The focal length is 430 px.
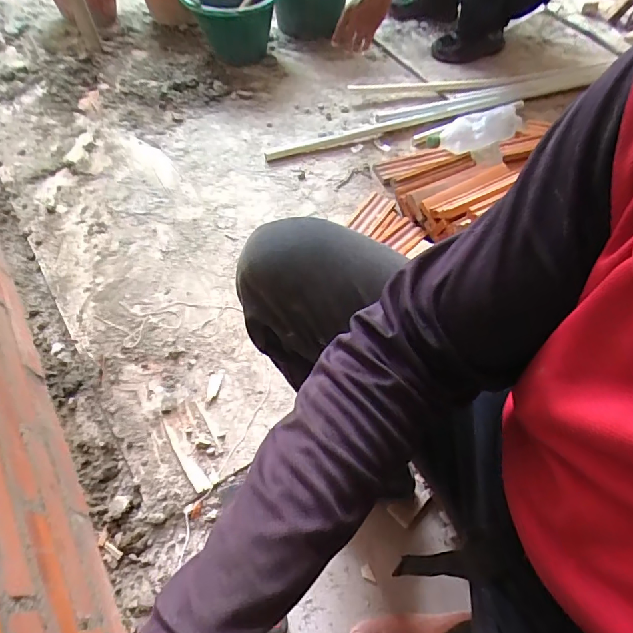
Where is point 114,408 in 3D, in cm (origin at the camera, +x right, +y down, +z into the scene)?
(-32.4, 14.7, 69.6)

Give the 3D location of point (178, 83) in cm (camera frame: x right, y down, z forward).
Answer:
(-33.6, -56.6, 105.7)

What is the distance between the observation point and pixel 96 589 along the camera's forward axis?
525 mm

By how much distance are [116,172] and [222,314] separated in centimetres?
44.4

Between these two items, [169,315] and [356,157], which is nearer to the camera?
[169,315]

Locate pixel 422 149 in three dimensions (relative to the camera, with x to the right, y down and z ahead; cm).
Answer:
(24.9, -39.0, 101.7)

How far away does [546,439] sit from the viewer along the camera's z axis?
9.56 inches

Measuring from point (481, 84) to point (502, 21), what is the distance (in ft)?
0.945

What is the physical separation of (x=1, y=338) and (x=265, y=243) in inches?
18.68

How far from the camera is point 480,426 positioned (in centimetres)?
36.4

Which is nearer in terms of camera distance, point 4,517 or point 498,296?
point 498,296

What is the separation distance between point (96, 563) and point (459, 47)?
1501mm

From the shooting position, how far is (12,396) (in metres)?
0.568

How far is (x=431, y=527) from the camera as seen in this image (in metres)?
0.627

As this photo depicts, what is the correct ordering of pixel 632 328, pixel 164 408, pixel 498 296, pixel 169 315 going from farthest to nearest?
pixel 169 315 → pixel 164 408 → pixel 498 296 → pixel 632 328

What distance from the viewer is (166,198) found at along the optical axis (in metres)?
0.926

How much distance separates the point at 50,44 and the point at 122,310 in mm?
949

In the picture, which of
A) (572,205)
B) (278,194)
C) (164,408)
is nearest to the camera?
(572,205)

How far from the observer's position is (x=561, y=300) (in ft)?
0.773

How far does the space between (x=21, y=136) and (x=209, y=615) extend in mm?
1164

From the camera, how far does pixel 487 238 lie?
0.841 feet

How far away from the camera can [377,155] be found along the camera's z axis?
103.7cm

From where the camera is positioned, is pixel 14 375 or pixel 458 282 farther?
pixel 14 375
